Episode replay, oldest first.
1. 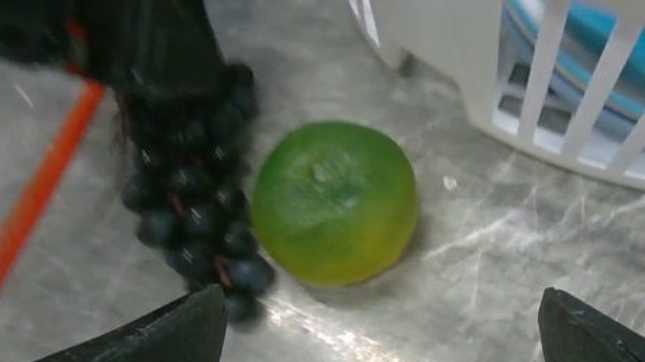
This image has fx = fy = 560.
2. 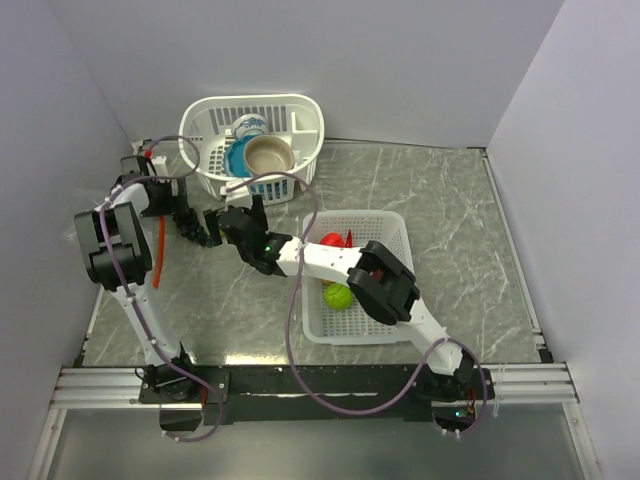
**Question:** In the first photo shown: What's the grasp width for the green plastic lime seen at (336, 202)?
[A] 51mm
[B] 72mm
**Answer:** B

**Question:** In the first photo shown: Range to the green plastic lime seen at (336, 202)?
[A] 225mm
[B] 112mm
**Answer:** A

